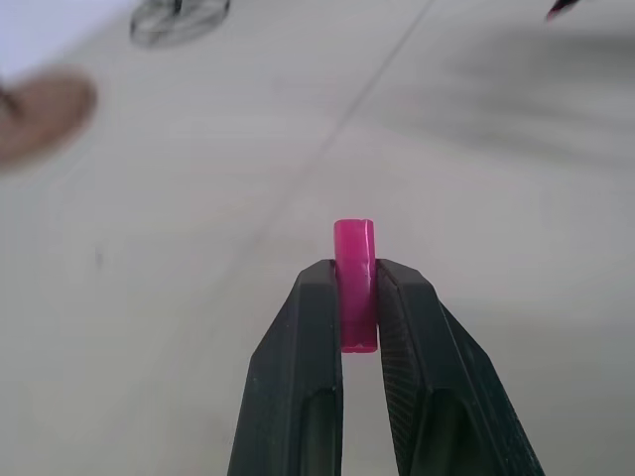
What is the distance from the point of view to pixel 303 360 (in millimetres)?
62

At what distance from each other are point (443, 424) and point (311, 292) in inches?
1.28

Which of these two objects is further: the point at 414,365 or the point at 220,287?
the point at 220,287

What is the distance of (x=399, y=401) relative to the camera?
7.1 centimetres

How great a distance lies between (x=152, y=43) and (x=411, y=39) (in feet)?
0.99

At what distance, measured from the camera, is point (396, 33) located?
1.185ft

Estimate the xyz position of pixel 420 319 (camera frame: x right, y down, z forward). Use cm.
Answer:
(1.8, 1.4, 6.9)

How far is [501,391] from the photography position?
0.199 feet

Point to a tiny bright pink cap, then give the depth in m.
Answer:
[355, 283], 0.090 m

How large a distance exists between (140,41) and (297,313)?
0.51 metres

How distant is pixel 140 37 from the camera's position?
0.47 meters

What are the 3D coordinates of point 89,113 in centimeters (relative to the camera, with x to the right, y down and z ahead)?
(-22.4, -12.4, 38.1)

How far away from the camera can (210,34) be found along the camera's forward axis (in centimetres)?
44.3

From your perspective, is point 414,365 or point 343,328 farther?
point 343,328

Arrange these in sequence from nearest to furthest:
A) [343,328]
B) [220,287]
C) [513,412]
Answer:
[513,412] < [343,328] < [220,287]

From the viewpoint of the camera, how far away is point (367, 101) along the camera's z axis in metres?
0.31

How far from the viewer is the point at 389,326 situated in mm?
78

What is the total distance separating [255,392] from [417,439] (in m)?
0.03
